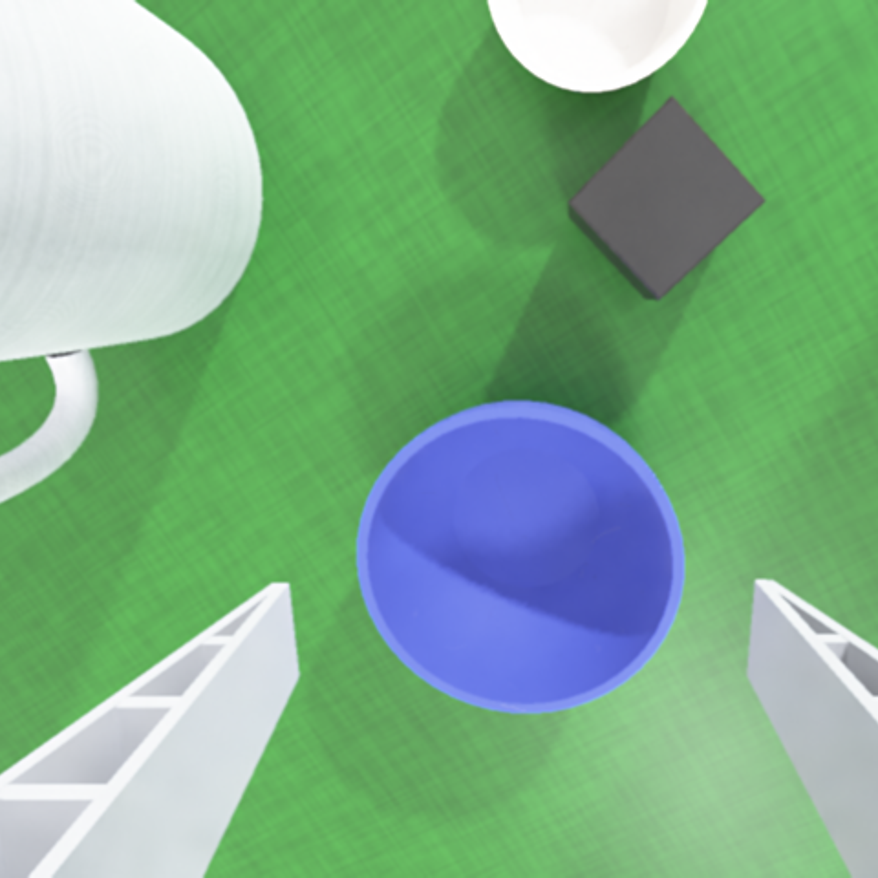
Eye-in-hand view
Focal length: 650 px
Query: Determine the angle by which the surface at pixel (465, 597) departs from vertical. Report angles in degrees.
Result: 41
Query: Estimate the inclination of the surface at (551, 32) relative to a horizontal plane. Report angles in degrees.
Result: 0
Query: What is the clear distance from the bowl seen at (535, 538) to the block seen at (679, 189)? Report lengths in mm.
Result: 33
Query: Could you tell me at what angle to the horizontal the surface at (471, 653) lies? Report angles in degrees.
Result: 75
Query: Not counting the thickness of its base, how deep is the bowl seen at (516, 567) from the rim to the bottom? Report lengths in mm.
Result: 37
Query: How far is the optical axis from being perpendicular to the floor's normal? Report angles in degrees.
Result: 73
